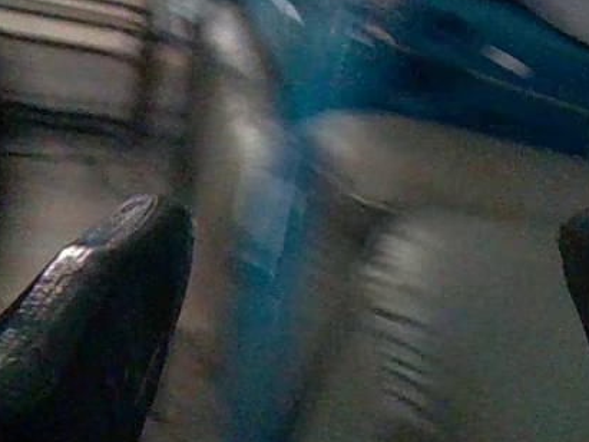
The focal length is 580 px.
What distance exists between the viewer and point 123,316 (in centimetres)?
7.4

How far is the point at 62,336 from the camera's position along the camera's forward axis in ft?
0.215

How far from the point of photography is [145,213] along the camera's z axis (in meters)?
0.088

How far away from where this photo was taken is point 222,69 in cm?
89.6

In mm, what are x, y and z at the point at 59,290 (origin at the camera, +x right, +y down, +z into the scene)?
(-28, 8, 71)

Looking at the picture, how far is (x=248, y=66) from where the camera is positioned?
0.879 m

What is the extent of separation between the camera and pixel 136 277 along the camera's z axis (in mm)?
77

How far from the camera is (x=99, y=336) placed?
0.069 metres

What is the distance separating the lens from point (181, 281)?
97 millimetres

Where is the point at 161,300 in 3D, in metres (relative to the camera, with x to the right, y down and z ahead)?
(-0.019, 0.011, 0.086)

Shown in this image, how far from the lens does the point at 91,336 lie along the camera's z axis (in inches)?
2.65
